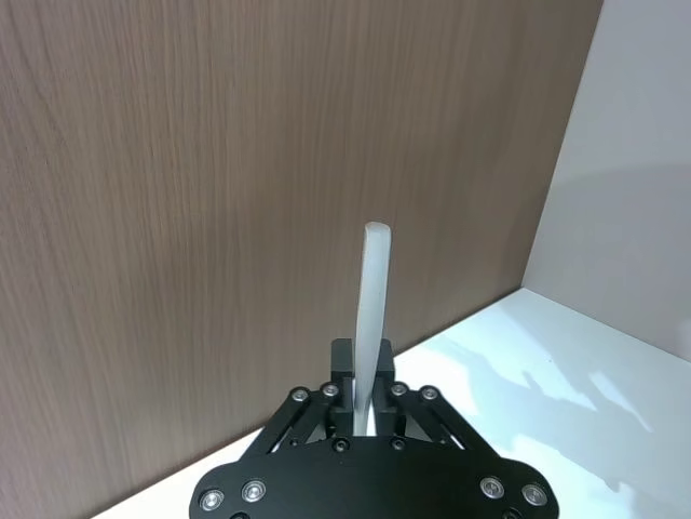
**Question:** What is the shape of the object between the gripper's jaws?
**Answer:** Long, thin and slightly curved

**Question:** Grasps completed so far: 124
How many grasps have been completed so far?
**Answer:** 124 grasps have been completed so far.

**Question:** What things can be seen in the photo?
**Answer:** The photo shows a black gripper with a thin white stick-like object, a wood-grain panel, a pale wall and a white surface.

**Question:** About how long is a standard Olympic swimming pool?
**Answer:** A standard Olympic swimming pool is 50 metres long.

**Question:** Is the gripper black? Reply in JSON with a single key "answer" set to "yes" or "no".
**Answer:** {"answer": "yes"}

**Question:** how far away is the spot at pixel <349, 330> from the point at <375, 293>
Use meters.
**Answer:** About 0.331 m.

